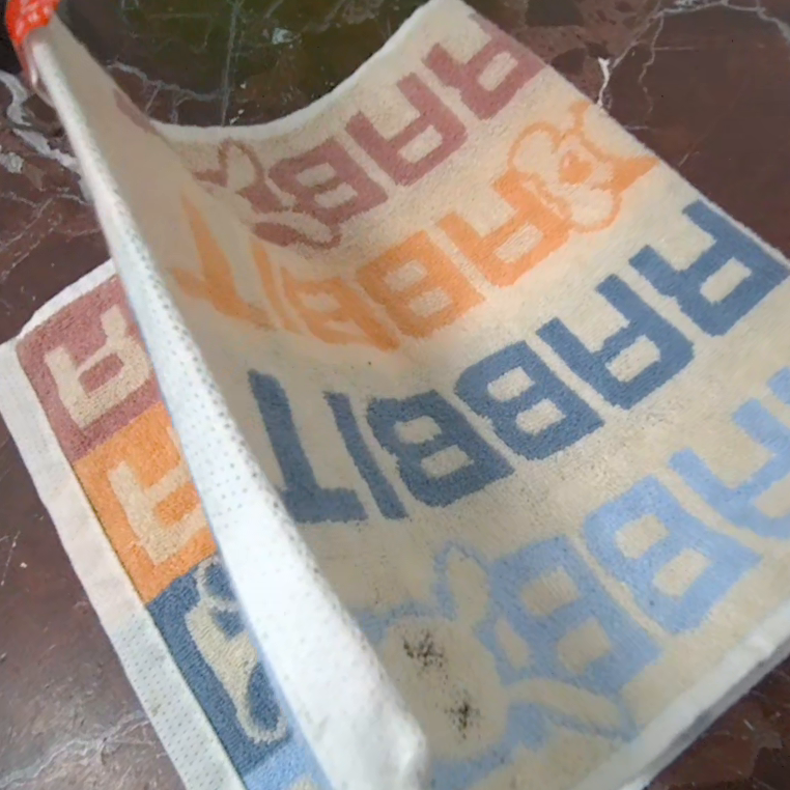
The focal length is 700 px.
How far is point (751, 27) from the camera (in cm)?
29.7
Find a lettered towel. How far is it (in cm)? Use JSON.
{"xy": [511, 456], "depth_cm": 21.9}
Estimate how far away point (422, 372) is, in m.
0.234
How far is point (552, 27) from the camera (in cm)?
31.3
